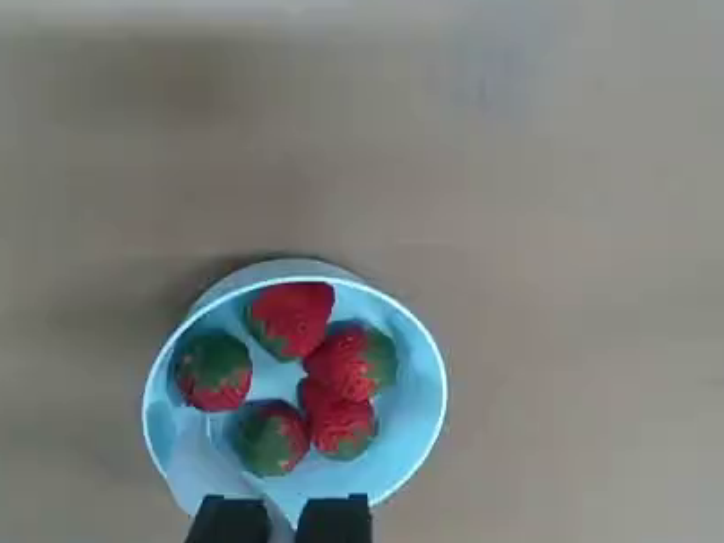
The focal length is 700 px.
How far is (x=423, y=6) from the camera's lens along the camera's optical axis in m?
0.265

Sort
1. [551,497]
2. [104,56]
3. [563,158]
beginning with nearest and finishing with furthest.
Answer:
1. [104,56]
2. [563,158]
3. [551,497]

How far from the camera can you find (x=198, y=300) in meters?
0.288

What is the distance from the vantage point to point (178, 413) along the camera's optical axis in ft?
0.919

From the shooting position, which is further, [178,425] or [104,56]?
[178,425]

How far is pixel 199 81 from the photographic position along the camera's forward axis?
0.844 feet

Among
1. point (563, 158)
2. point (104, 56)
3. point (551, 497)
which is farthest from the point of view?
point (551, 497)

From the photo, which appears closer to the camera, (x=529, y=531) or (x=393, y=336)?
(x=393, y=336)

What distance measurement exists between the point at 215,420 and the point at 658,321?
219 millimetres

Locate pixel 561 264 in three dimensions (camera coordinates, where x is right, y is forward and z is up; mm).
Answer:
(91, 321, 3)

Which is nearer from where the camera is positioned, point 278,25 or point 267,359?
point 278,25

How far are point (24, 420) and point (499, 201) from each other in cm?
22.7

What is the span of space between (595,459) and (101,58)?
309 mm

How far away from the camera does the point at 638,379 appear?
1.175 ft

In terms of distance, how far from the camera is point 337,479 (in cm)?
30.1

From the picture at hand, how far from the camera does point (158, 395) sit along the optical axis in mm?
262

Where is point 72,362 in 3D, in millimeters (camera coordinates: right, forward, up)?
(-123, 287, -39)

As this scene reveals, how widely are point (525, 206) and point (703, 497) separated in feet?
0.744

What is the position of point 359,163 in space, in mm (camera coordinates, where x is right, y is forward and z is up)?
(-1, 282, 43)

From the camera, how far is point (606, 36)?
0.935 ft

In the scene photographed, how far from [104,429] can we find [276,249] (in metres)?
0.114

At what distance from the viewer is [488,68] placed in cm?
28.0

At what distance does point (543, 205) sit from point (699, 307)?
0.353 ft
